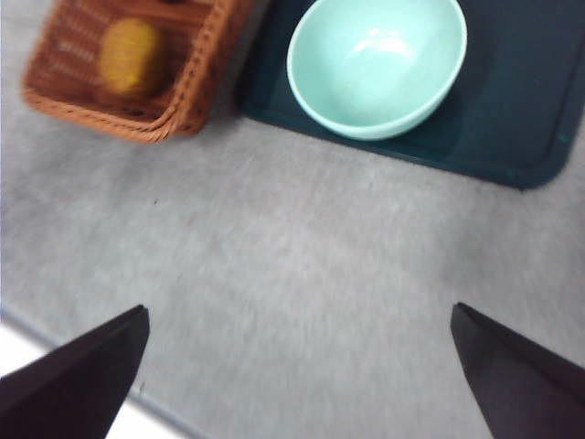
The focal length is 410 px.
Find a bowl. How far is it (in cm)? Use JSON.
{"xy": [377, 64], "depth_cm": 33.0}
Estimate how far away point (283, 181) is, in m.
0.343
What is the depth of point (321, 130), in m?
0.339
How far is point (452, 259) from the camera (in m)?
0.288
